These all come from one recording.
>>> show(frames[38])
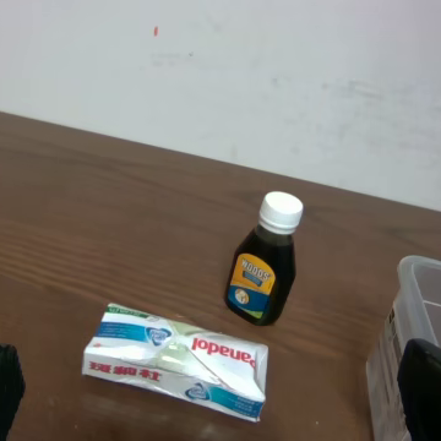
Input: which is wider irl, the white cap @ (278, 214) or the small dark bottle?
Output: small dark bottle
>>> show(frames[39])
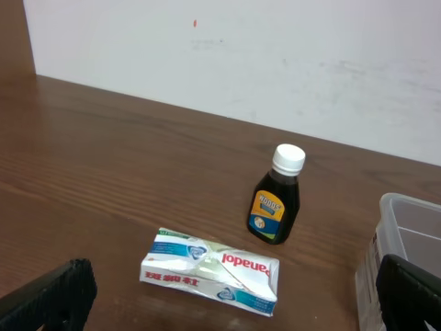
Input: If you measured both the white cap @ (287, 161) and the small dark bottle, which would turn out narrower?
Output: white cap
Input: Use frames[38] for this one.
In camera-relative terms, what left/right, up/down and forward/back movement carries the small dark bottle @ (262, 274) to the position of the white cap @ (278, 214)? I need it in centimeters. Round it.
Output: right: 1, up: 5 and back: 2
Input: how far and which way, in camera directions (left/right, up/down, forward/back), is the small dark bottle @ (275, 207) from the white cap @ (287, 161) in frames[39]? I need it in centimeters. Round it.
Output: left: 1, down: 5 and forward: 2
